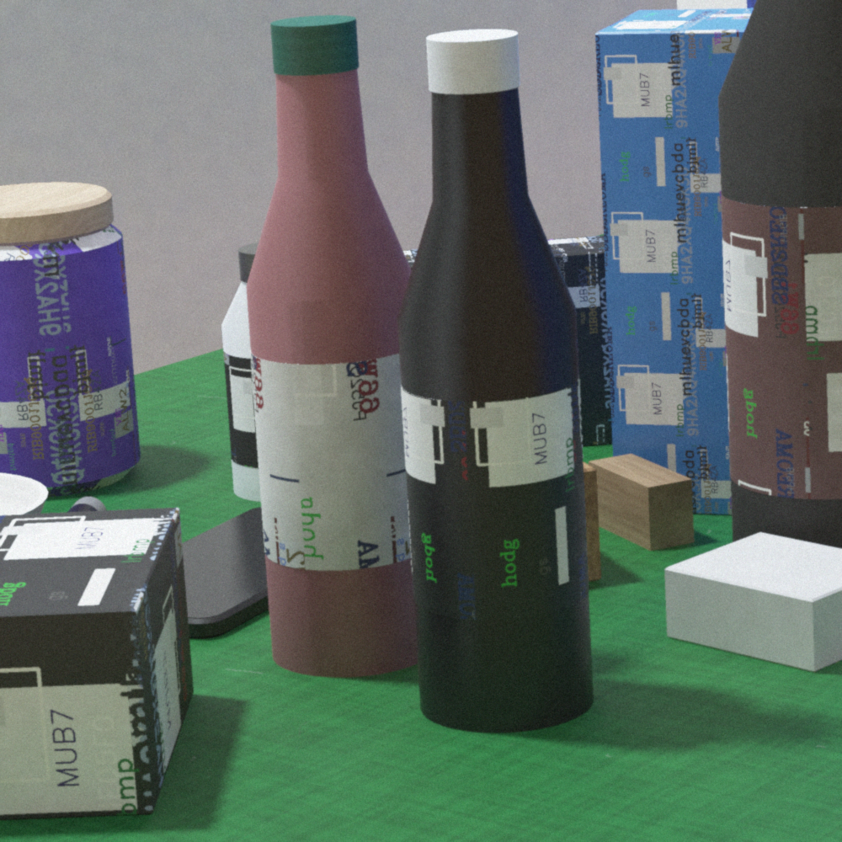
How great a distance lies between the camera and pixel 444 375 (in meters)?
1.006

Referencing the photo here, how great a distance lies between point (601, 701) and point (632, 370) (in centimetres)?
24.1

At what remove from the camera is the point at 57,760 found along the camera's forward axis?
97.3 centimetres

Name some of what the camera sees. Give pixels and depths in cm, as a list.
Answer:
- block (644, 502): 122.6 cm

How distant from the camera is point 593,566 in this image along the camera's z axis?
1.190m

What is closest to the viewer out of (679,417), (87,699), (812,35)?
(87,699)

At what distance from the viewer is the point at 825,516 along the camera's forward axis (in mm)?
1142

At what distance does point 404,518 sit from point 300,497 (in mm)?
38

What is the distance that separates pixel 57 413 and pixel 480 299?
39.0 centimetres

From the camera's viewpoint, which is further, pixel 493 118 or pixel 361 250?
pixel 361 250

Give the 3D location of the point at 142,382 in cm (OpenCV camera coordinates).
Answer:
(-14.2, -2.0, 156.4)

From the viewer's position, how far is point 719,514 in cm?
127.0

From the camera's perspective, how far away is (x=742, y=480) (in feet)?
3.814

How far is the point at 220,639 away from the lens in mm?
1148

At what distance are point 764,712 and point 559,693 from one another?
70mm

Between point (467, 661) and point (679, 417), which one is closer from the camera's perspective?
point (467, 661)

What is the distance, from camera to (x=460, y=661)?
1.030 meters

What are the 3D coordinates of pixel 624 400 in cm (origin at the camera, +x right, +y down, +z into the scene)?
(8.4, -0.9, 127.1)
